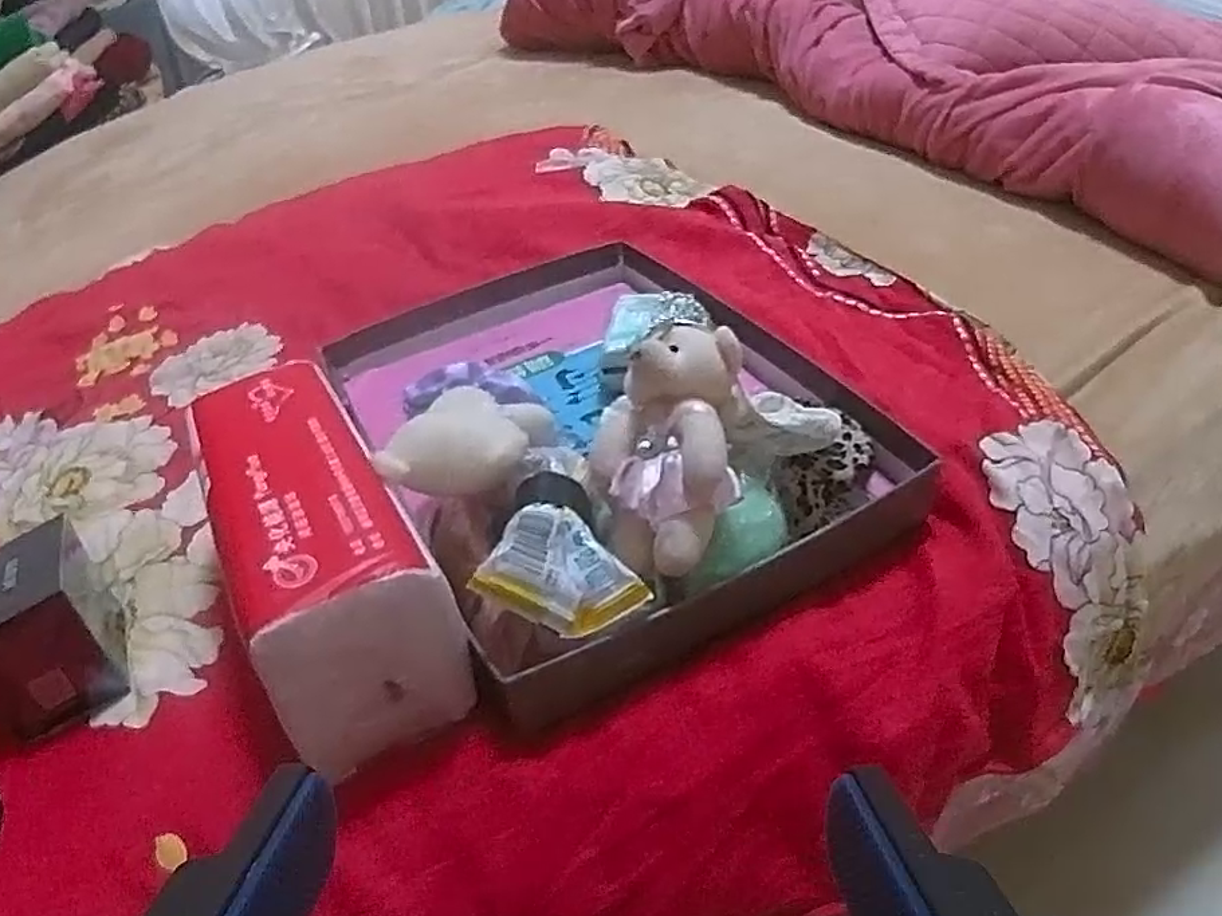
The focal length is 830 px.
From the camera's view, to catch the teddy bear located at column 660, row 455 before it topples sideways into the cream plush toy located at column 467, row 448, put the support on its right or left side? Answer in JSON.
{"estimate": "left"}
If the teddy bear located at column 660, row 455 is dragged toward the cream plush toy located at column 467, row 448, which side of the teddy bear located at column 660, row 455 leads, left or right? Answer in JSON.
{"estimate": "left"}
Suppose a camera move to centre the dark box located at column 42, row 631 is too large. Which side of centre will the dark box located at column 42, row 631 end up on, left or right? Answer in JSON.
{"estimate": "right"}
